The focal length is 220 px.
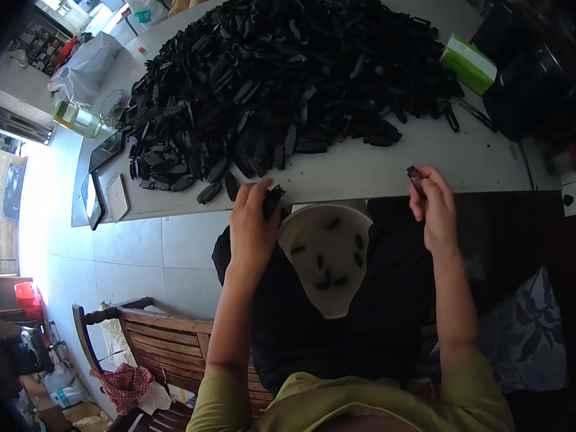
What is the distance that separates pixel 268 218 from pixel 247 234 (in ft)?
0.137

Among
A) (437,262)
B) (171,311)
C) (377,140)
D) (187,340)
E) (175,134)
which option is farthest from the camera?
(171,311)

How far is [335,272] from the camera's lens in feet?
2.659

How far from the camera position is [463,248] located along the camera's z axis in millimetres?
654

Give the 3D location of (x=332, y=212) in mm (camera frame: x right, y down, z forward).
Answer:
(169, -13, 832)

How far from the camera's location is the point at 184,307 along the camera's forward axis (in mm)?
942

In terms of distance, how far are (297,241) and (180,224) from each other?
1.845ft

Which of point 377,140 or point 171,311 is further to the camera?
point 171,311

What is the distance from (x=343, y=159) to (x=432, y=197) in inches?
6.04

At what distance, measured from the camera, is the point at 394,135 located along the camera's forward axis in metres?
0.314

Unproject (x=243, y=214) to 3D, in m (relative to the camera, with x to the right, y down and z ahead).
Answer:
(-0.056, -0.002, 0.272)

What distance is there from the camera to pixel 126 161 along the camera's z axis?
0.414m

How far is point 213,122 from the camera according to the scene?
0.337m

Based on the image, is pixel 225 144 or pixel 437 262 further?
pixel 225 144

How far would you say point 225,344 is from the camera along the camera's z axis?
276 millimetres

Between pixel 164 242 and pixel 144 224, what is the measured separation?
221 millimetres

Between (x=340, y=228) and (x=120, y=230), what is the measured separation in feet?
4.218

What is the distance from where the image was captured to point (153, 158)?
0.382 meters

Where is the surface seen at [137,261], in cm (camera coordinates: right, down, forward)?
(-87.1, 25.7, 104.9)

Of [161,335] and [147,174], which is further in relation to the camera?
[161,335]

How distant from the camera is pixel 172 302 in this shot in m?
0.965

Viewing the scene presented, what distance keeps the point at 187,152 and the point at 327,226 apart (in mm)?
582

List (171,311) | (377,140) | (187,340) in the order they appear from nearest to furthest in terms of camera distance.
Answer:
(377,140) → (187,340) → (171,311)
